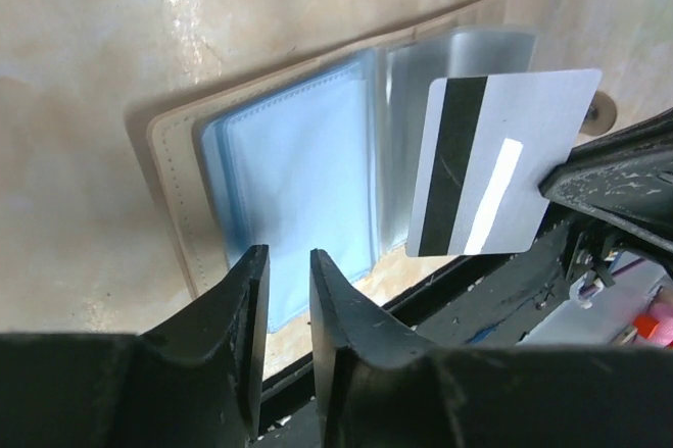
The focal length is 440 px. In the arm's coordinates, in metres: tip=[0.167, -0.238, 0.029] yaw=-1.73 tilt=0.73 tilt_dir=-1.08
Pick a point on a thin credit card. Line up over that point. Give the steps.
Thin credit card: pixel (502, 120)
Where the gripper would land: (270, 248)
Gap right in the image ≈ 0.073 m
Gap up in the image ≈ 0.042 m
Image right, in the arm's axes = (cos(yaw), sin(yaw)) = (cos(-1.73), sin(-1.73)) = (-0.159, -0.987)
Image up, in the arm's axes = (-sin(yaw), cos(yaw)) = (0.987, -0.159)
Move = gap right × image right + gap up × image up = 0.073 × (-0.159, -0.987) + 0.042 × (0.987, -0.159) = (0.030, -0.079) m
New position = tip + move = (0.167, -0.238) + (0.030, -0.079) = (0.197, -0.317) m
Length of the move = √(0.030² + (-0.079)²) = 0.085 m
Lined up already (within 0.02 m)? 0.085 ≥ 0.02, so no
